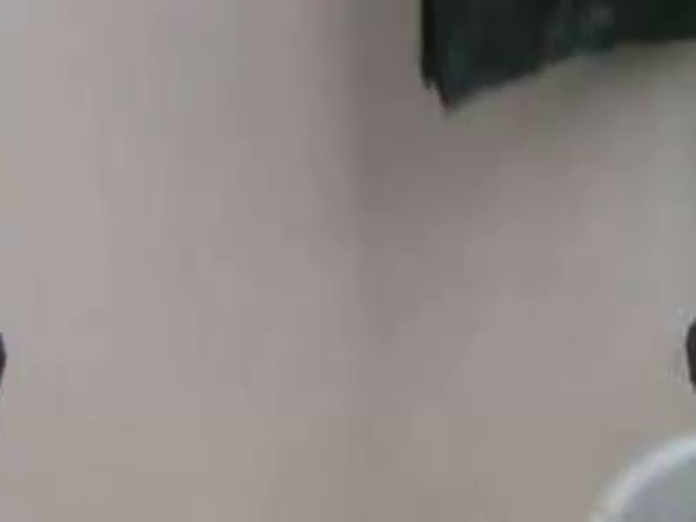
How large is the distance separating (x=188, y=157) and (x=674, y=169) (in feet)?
0.961

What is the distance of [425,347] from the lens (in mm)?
525

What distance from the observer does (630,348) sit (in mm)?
556

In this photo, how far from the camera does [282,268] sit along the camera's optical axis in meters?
0.491

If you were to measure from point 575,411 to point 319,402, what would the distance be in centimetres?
16.8

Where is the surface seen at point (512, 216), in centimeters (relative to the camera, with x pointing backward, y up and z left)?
(-51.8, 2.0, -9.7)

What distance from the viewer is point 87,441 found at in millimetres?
492

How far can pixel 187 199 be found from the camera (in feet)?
1.527

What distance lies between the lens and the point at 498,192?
0.512m

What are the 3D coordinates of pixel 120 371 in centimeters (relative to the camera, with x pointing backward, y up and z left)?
(-48.4, -4.8, 13.3)

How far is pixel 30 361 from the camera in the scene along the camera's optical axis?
0.468 metres

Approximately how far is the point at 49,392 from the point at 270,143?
0.167 meters

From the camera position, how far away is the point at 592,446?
1.864ft

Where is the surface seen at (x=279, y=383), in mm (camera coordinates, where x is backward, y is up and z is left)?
(-509, -56, 43)

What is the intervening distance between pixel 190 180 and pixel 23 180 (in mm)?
89

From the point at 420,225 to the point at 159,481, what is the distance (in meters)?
0.196

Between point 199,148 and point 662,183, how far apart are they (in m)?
0.281

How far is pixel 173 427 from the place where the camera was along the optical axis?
502 mm
